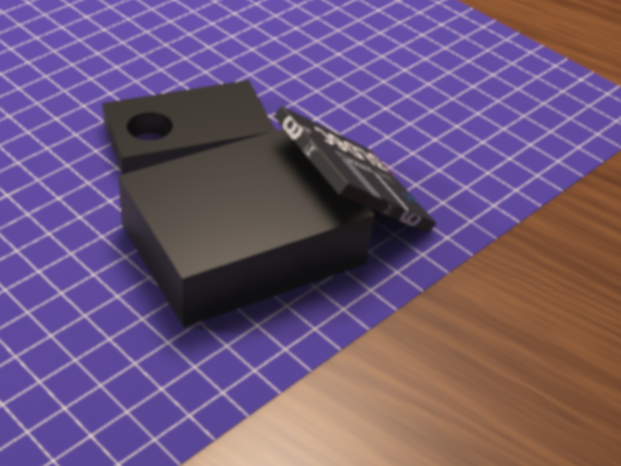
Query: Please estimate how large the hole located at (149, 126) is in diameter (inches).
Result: 1
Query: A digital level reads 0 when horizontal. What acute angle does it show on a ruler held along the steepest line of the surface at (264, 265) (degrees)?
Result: 90
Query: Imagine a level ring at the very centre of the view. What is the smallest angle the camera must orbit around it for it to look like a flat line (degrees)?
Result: 43
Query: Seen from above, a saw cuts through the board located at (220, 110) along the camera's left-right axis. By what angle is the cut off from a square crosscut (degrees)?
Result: 66
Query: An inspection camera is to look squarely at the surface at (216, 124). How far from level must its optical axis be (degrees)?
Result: 90
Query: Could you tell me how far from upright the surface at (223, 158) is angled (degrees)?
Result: 90
